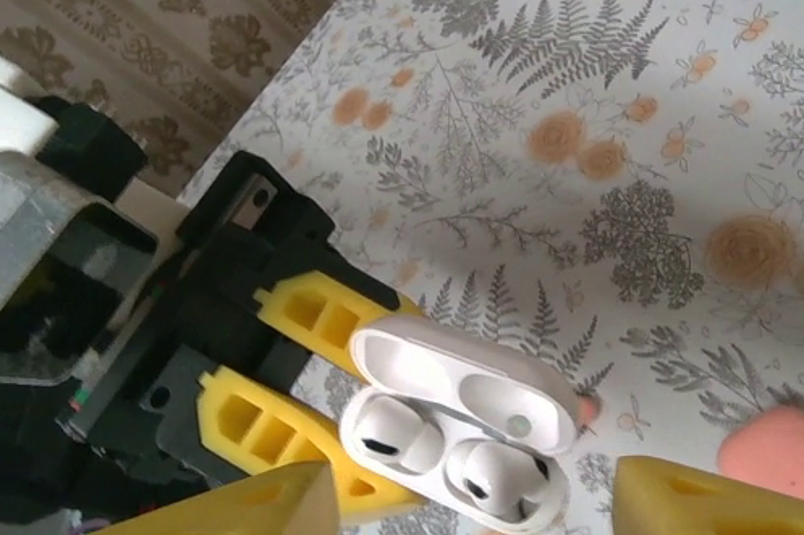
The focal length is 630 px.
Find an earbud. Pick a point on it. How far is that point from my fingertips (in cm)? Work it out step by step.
Where the fingertips would meet: pixel (475, 487), depth ≈ 9.3 cm
Earbud: pixel (392, 432), depth ≈ 15.2 cm
Ahead = object depth - fingertip depth = 15.2 - 9.3 = 5.9 cm
Right of the fingertips ≈ -1.9 cm
Down from the fingertips ≈ 0.9 cm
Total distance = sqrt(ahead^2 + right^2 + down^2) = sqrt(5.9^2 + (-1.9)^2 + 0.9^2) = 6.3 cm
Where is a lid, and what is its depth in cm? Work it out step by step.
Pixel: (410, 356)
Opposite edges: (356, 333), (577, 422)
Size in the image = sqrt((577 - 356)^2 + (422 - 333)^2) = 238 px
True size ≈ 5.7 cm
Depth = focal length * true size / size in the image = 630 * 5.7 / 238 = 15.1 cm
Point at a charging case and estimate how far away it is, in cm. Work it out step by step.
Pixel: (471, 385)
Opposite edges: (430, 498), (486, 341)
Size in the image = sqrt((486 - 430)^2 + (498 - 341)^2) = 167 px
True size ≈ 4.1 cm
Depth = focal length * true size / size in the image = 630 * 4.1 / 167 = 15.5 cm
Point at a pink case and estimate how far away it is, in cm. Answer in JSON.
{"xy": [780, 453], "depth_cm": 24.8}
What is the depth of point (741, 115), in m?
0.348
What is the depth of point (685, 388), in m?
0.300
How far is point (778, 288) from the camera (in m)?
0.298
